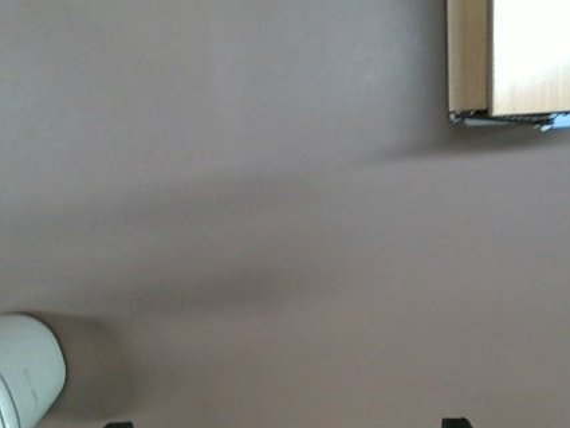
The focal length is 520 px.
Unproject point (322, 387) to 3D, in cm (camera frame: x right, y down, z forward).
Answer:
(4.8, 21.9, 64.2)

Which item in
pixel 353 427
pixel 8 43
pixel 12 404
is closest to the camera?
pixel 12 404

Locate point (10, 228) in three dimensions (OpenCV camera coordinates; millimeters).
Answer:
(-321, 18, 630)

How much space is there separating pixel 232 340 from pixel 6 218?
0.301m

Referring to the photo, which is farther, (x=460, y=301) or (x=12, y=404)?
(x=460, y=301)

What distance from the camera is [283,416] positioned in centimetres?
65.4

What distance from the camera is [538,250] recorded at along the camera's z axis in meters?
0.590

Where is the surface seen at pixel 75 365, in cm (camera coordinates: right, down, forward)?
(-26.1, 19.1, 65.9)

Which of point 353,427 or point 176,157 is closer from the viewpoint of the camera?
point 176,157

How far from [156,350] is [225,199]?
21.2 centimetres

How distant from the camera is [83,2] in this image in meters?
0.575

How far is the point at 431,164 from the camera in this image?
1.905ft

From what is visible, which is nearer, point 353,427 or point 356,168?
point 356,168

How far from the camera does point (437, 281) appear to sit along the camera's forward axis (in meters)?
0.606

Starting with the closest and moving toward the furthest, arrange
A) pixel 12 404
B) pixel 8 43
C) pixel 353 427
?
pixel 12 404 < pixel 8 43 < pixel 353 427

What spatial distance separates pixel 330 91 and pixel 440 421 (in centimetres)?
43.5

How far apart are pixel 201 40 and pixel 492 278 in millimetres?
430

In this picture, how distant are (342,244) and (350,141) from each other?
4.73 inches

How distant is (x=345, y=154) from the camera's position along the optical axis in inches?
23.05

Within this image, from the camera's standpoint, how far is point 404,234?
598 millimetres

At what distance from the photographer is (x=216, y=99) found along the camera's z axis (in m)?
0.584

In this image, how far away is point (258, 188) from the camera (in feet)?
1.968

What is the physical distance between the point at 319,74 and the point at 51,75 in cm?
29.4
